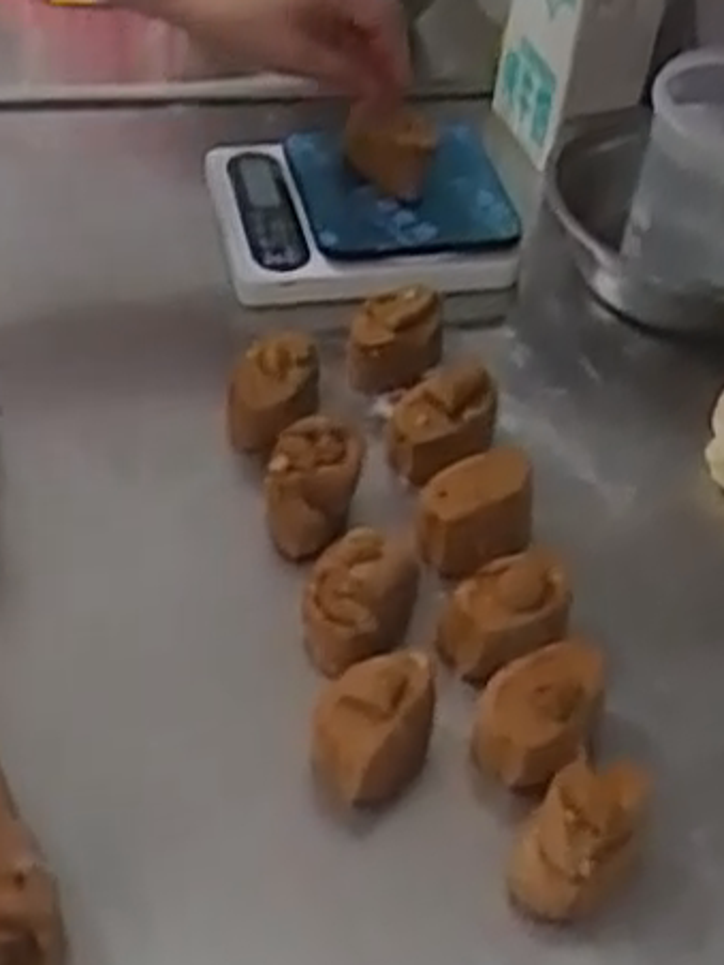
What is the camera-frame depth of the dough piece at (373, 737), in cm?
61.9
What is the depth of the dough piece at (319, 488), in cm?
71.8
